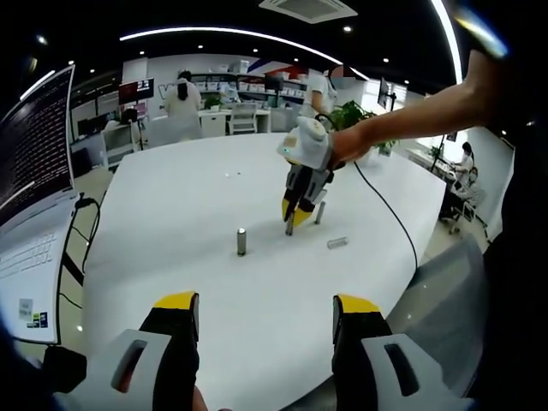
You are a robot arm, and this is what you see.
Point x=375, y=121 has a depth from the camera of 24.0 cm.
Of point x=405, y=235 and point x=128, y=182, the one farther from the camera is point x=128, y=182.
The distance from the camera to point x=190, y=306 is 8.2 cm.
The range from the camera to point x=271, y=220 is 41.4 cm.
